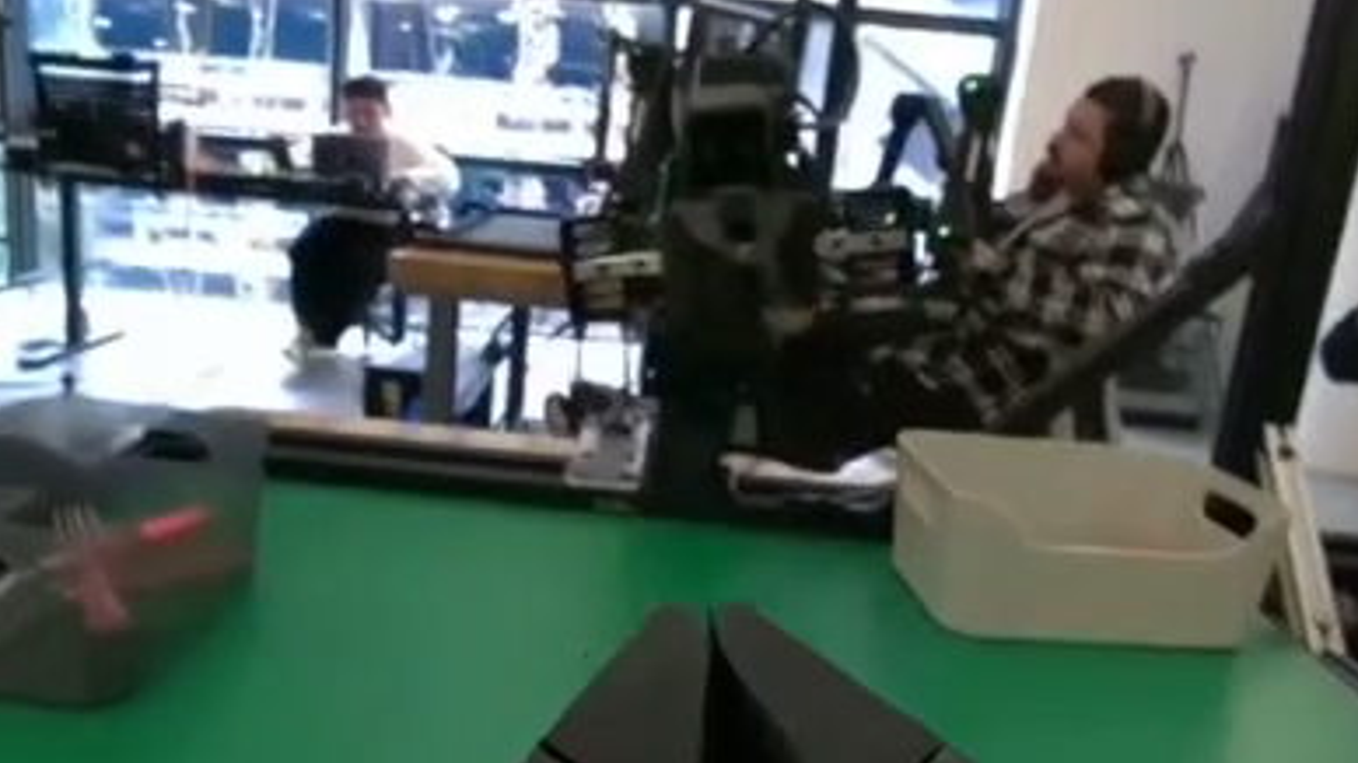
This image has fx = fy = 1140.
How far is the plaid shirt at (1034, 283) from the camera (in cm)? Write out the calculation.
Physical size ≈ 62.5 cm
Edge pixels: (915, 374), (1150, 197)
Size in pixels = √((1150 − 915)² + (374 − 197)²) = 294 px
Depth = focal length × physical size / size in pixels = 1140 × 62.5 / 294 = 242.3 cm
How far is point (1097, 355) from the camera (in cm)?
73.2
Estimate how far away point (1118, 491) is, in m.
0.731
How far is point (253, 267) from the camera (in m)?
3.917
